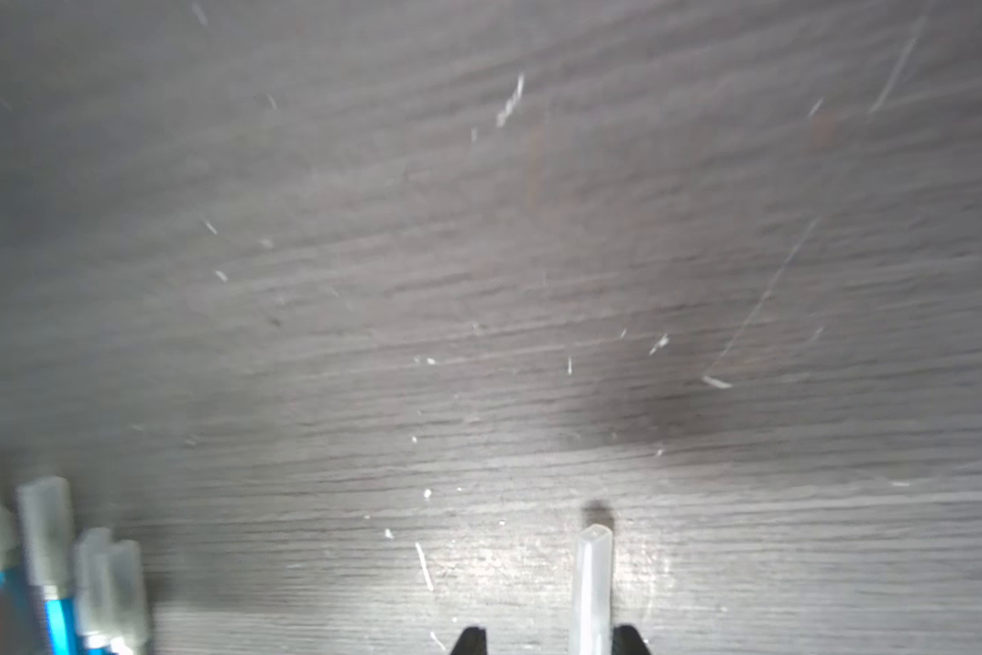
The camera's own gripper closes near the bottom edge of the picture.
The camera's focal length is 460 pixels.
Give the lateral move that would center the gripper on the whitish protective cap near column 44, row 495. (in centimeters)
Left: 21.6 cm
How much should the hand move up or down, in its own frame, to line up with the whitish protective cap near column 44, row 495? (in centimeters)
Down: 3.5 cm
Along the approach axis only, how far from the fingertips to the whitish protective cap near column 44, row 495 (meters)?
0.087 m
